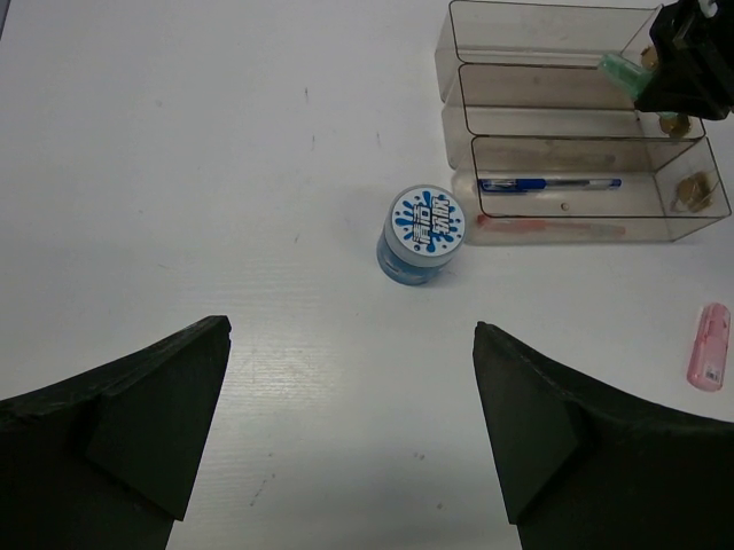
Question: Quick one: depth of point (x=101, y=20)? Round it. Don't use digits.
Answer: forty-five centimetres

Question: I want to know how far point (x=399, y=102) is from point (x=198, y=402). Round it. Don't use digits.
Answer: forty-one centimetres

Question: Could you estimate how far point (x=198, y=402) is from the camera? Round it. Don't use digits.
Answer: twelve centimetres

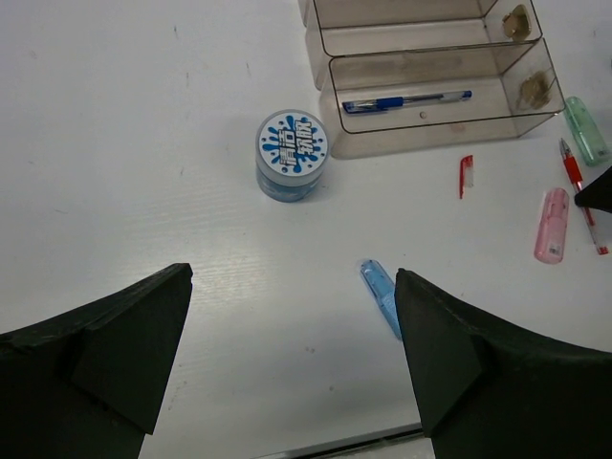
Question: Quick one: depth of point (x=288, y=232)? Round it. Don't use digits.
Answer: thirty-seven centimetres

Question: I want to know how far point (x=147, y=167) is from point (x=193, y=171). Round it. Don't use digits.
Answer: four centimetres

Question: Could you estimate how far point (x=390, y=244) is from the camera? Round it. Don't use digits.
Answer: thirty-eight centimetres

